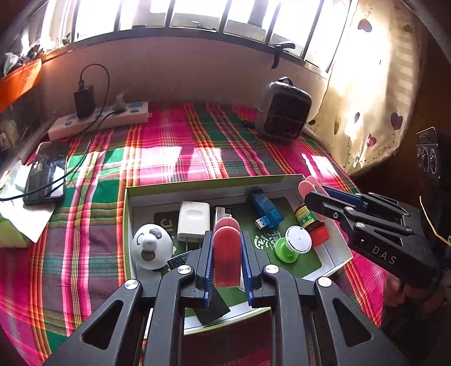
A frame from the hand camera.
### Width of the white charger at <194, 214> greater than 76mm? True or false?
false

